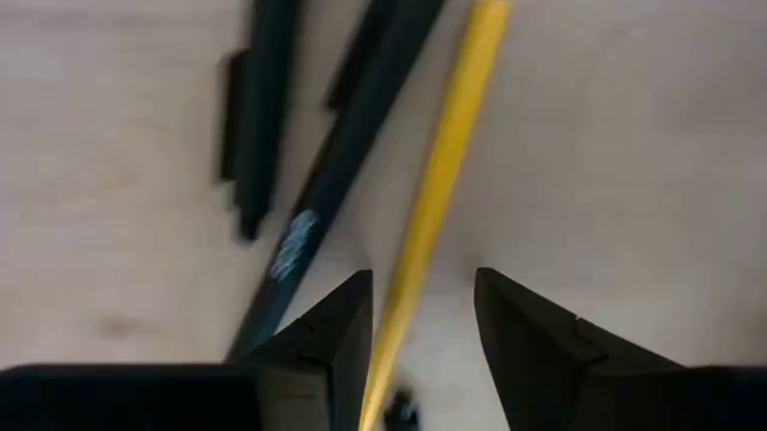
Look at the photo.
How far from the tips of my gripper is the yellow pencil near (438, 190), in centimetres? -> 2.8
